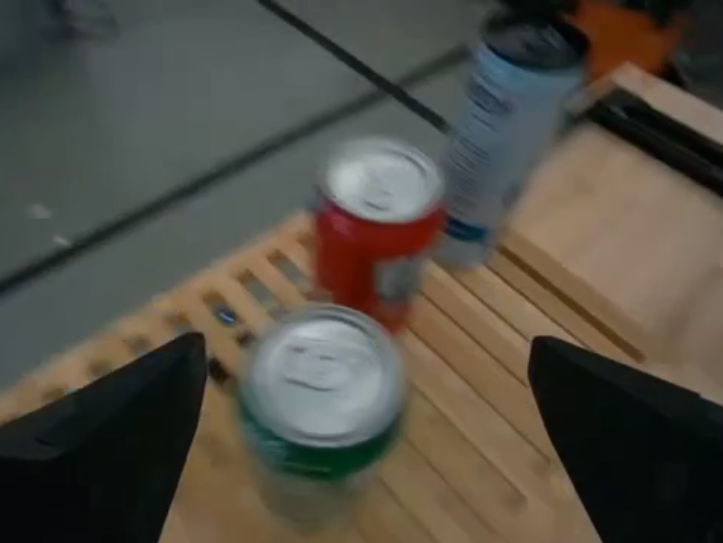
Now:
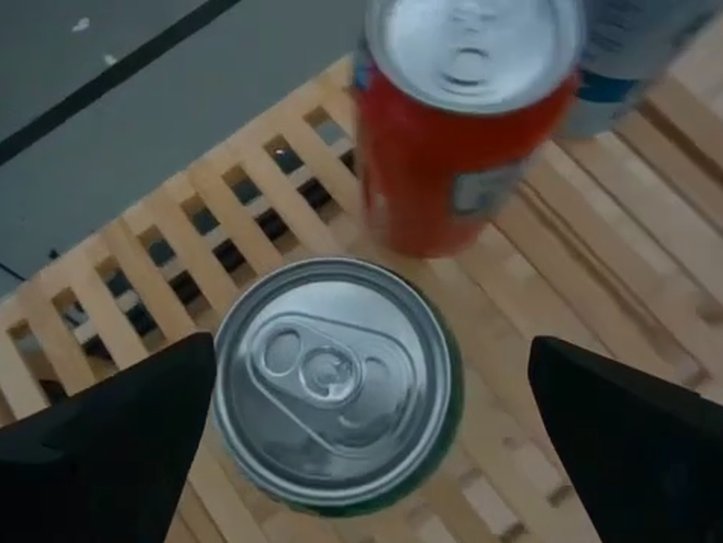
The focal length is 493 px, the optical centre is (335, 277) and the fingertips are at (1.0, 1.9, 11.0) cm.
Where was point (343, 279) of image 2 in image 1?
[330, 319]
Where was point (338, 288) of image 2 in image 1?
[328, 324]
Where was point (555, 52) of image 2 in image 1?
[428, 194]
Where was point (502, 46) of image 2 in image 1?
[399, 190]
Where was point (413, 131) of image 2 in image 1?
[350, 235]
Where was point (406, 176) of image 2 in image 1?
[345, 266]
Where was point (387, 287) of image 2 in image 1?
[357, 323]
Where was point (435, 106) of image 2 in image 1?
[364, 218]
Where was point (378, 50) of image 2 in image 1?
[326, 191]
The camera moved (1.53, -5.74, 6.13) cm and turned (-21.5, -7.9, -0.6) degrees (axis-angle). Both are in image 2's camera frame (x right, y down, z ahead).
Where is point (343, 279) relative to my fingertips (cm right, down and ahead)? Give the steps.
Match in image 1: (330, 319)
Lens distortion: small
With the camera's turn undone = (330, 319) rotated by (21.5, 7.9, 0.6) degrees = (401, 129)
Parallax in y = 129 − 279 = -150 px
Pixels from centre = 129 − 277 = -148 px
Depth = (focal length × move down − pixels from centre × move ahead) ÷ parallax = (493 × (-5.74) − (-148) × 6.13) ÷ (-150) = (-2829.82 − (-907.24)) ÷ (-150) = -1922.58 ÷ (-150) = 12.8 cm
Right of the camera = (x − centre x) × depth ÷ focal length = (343 − 335) × 12.8 ÷ 493 = 0.2 cm
Down from the camera = (y − centre y) × depth ÷ focal length = (279 − 277) × 12.8 ÷ 493 = 0.1 cm
Offset = (right, down, depth) − fingertips = (0.2, 0.1, 12.8) − (1.0, 1.9, 11.0) = (-0.8, -1.8, 1.8) cm
Would closing now pinch that exact spot? no
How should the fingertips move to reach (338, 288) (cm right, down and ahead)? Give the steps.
Match in image 1: (328, 324)
Lens distortion: small
With the camera's turn undone = (328, 324) rotated by (21.5, 7.9, 0.6) degrees = (399, 135)
Parallax in y = 135 − 288 = -153 px
Pixels from centre = 135 − 277 = -142 px
Depth = (focal length × move down − pixels from centre × move ahead) ÷ parallax = (493 × (-5.74) − (-142) × 6.13) ÷ (-153) = (-2829.82 − (-870.46)) ÷ (-153) = -1959.36 ÷ (-153) = 12.8 cm
Right of the camera = (x − centre x) × depth ÷ focal length = (338 − 335) × 12.8 ÷ 493 = 0.1 cm
Down from the camera = (y − centre y) × depth ÷ focal length = (288 − 277) × 12.8 ÷ 493 = 0.3 cm
Offset = (right, down, depth) − fingertips = (0.1, 0.3, 12.8) − (1.0, 1.9, 11.0) = (-0.9, -1.6, 1.8) cm
Would closing now pinch that exact spot? no
